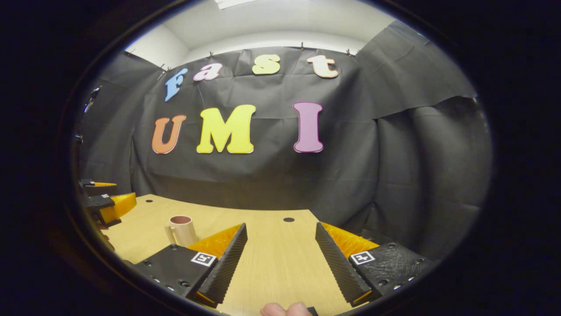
Estimate the camera's range to pixel <349, 113>.
[A] 49.1 inches [B] 16.2 inches [C] 85.3 inches [D] 28.2 inches

[D]

Is the camera more than 16 inches away from pixel <308, 172>?
[A] No [B] Yes

[B]

How far does the camera sit from pixel <397, 170>?
[A] 21.4 inches [B] 41.6 inches

[A]

What's the camera depth reading for pixel <367, 141>?
[A] 41.0 inches [B] 27.2 inches

[B]

What's the z-distance of pixel <259, 150> from the camera?
[A] 108.4 inches [B] 70.5 inches [C] 29.8 inches [D] 45.8 inches

[C]

whats closer to the camera pixel <385, 120> or pixel <276, 247>
[A] pixel <385, 120> [B] pixel <276, 247>

[B]

how far pixel <276, 247> from pixel <259, 150>
[A] 45.2 inches [B] 21.5 inches [C] 10.3 inches [D] 94.7 inches

[B]

